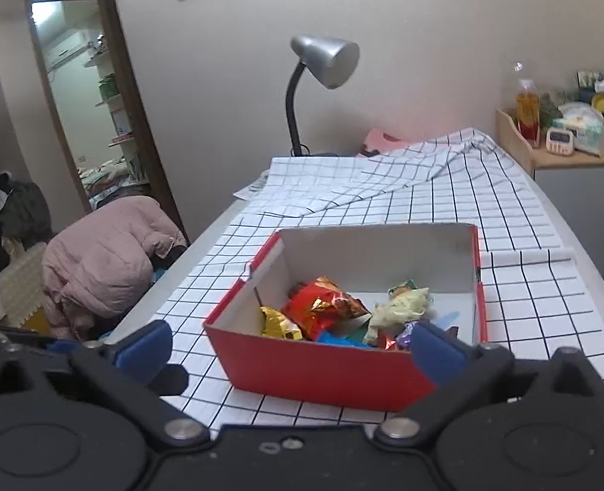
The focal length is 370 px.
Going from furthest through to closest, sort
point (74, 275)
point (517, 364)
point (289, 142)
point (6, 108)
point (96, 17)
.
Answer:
point (96, 17), point (6, 108), point (289, 142), point (74, 275), point (517, 364)

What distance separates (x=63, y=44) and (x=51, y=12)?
126.3 centimetres

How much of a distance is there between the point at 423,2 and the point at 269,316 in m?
1.01

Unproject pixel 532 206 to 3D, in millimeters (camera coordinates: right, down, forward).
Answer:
(462, -76, 630)

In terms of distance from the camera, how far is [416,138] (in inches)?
44.06

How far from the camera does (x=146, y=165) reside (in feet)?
9.36

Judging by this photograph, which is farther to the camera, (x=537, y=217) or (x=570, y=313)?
(x=537, y=217)

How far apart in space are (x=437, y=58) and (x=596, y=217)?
660mm

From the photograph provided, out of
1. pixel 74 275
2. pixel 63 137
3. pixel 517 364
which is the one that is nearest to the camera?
pixel 517 364

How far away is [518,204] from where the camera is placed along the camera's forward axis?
0.65m

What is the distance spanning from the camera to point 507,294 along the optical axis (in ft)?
1.47

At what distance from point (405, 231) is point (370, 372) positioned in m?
0.22

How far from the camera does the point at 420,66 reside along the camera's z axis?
3.266 feet

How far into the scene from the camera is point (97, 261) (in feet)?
3.44

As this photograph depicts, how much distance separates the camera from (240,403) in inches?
15.72

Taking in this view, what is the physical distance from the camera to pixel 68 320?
3.596ft

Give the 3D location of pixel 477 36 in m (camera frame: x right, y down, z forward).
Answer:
(0.539, -0.632, 0.893)

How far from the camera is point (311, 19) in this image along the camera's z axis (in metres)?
1.00

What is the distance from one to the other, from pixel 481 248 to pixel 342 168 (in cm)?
51.8

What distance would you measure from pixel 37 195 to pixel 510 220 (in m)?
2.20

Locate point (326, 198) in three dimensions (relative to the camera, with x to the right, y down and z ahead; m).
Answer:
(0.058, -0.109, 0.850)

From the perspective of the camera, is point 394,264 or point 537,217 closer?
point 394,264

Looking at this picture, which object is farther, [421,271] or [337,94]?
[337,94]
